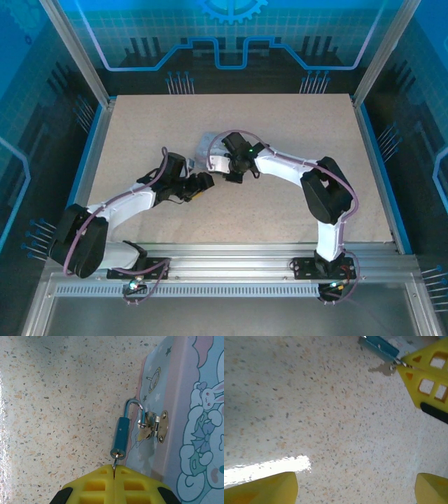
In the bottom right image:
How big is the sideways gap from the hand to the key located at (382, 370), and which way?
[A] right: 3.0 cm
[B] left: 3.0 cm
A
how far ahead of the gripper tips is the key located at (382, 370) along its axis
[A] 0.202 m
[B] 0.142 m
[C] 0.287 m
B
